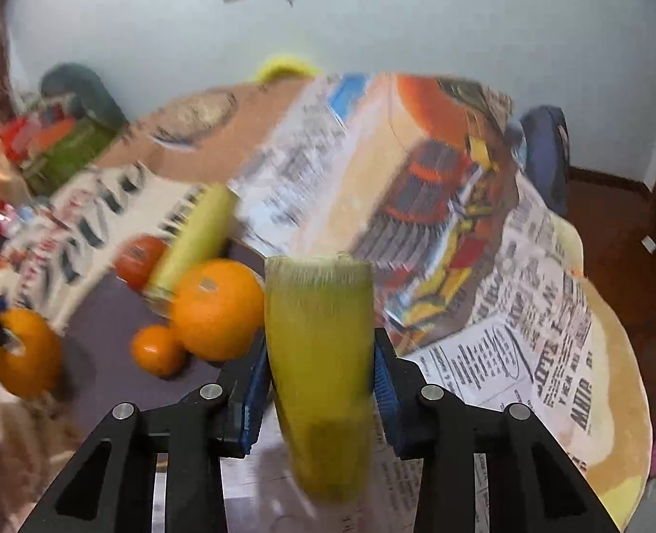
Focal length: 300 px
In this image, the depth of pixel 548,411 is roughly 5 inches.
Comparing pixel 237,400 with pixel 119,321, the nearer to the camera is pixel 237,400.
Judging by eye, pixel 442,283 is 7 inches from the camera.
For pixel 186,388 versus pixel 259,448, closer to the camera is pixel 259,448.
Measured point to point, pixel 237,400 and pixel 548,411 are 7 inches apart.
From where the picture was taken, pixel 506,148 is about 11 inches away.
